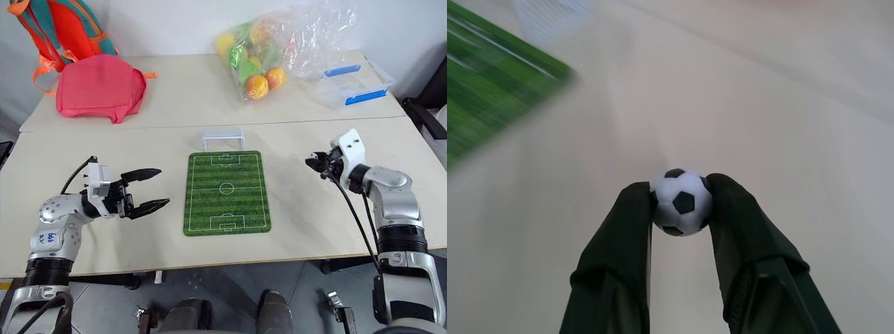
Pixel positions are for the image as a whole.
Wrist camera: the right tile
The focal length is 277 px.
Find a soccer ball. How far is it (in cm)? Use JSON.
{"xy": [681, 202], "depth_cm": 8.4}
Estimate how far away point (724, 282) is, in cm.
7.1
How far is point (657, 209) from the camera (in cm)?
8.7
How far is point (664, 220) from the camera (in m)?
0.09
